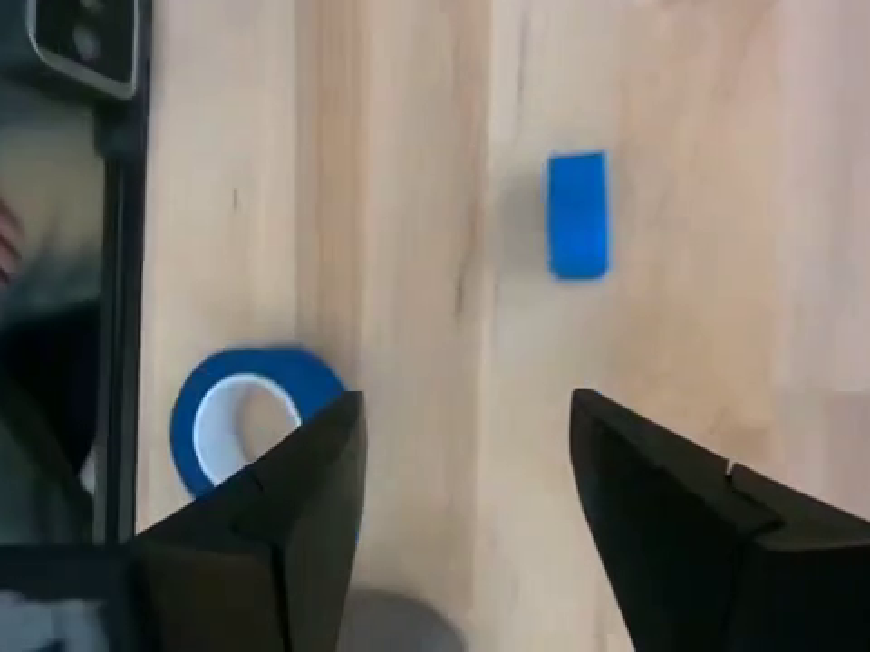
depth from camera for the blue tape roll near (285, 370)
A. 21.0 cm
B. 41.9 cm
A
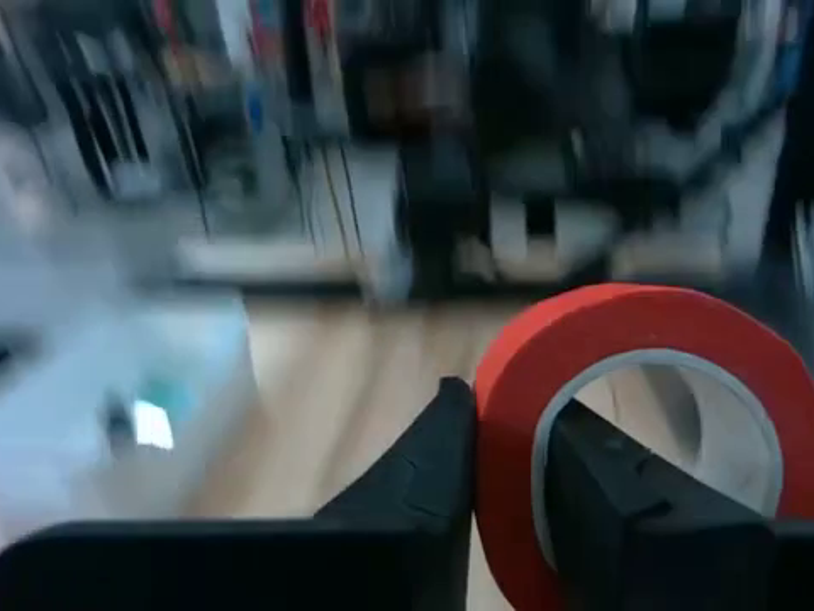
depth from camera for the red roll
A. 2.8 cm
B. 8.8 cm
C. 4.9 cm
B
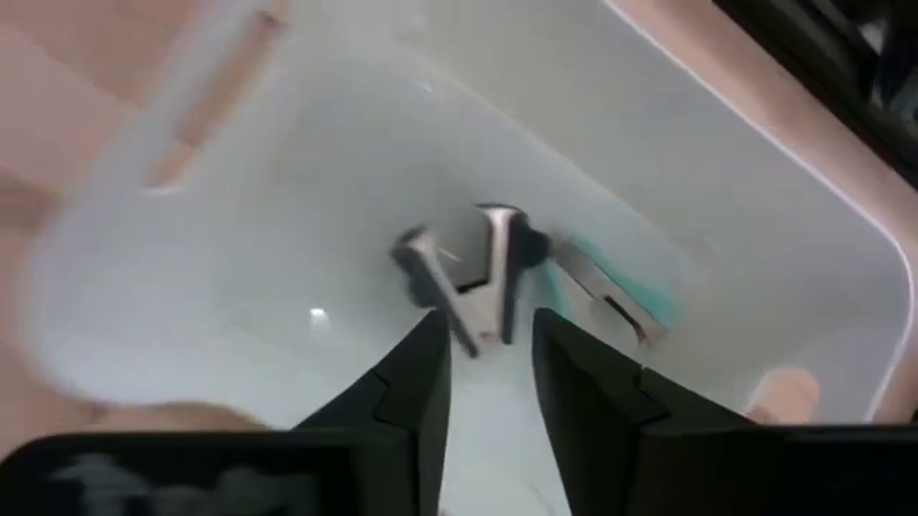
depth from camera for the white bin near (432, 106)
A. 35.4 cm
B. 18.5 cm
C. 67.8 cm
B
